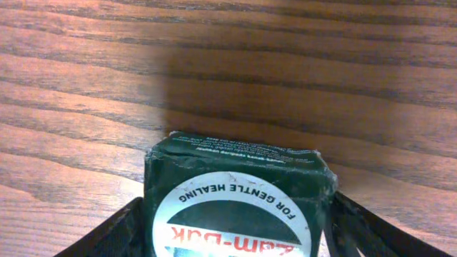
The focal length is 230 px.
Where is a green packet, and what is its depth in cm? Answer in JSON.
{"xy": [238, 195], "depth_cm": 7.4}
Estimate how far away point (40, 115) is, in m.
0.107
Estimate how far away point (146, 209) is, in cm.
8.0
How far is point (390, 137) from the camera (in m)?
0.094
